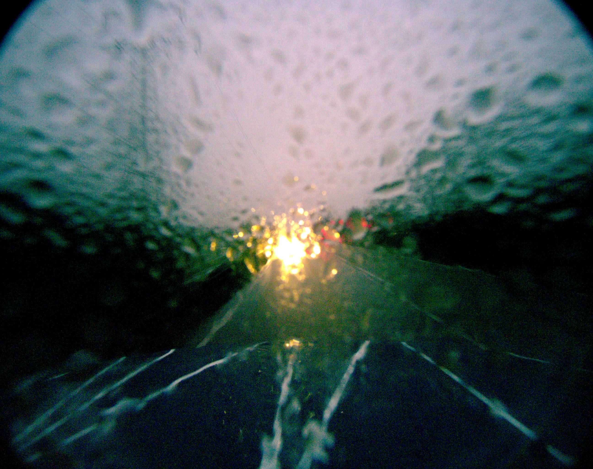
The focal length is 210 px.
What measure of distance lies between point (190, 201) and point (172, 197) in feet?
5.77

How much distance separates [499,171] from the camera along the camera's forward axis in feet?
63.1

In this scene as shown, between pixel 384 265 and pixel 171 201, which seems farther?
pixel 384 265

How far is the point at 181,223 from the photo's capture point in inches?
363

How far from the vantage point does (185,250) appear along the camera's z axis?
8.62m

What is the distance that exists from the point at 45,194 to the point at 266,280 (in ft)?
20.8

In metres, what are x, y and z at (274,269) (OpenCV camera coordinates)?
(-1.18, 1.62, 10.47)

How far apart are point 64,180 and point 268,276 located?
6.74 meters

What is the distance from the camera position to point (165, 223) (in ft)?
30.6

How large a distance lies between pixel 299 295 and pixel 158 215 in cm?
906

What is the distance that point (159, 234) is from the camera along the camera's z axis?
8.39m

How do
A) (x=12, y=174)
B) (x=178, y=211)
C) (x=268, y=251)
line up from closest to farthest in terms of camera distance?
(x=12, y=174)
(x=178, y=211)
(x=268, y=251)

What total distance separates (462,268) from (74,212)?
42.9ft

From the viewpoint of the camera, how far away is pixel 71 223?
5.28 meters

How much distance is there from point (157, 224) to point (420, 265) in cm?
1179

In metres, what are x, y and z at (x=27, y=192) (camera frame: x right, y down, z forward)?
(-6.56, -1.09, 5.06)

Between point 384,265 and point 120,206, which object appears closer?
point 120,206

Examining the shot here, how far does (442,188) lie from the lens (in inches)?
805

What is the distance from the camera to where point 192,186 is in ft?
34.2

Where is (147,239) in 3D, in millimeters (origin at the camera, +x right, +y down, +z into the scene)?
(-5383, 111, 7489)

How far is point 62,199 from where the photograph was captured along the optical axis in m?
5.18

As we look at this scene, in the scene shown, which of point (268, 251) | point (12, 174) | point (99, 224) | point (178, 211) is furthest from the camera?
point (268, 251)

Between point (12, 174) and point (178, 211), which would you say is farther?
point (178, 211)
